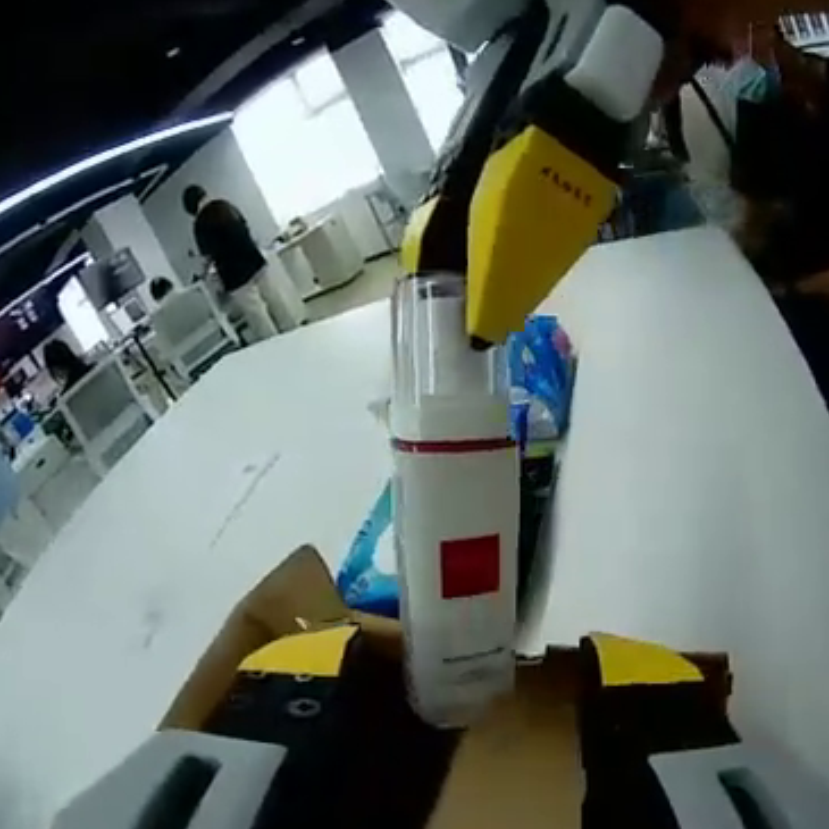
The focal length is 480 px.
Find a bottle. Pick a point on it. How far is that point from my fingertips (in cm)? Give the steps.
Where the fingertips would meet: at (464, 599), depth: about 12.4 cm
Bottle: at (455, 457), depth: about 10.8 cm
Forward = object depth - fingertip depth = 10.8 - 12.4 = -1.6 cm
Right of the fingertips: about -0.2 cm
Down from the fingertips: about -4.1 cm
Total distance = sqrt(forward^2 + right^2 + down^2) = sqrt((-1.6)^2 + (-0.2)^2 + (-4.1)^2) = 4.4 cm
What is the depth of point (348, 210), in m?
4.390
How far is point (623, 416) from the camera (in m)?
0.374
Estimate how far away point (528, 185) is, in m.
0.093
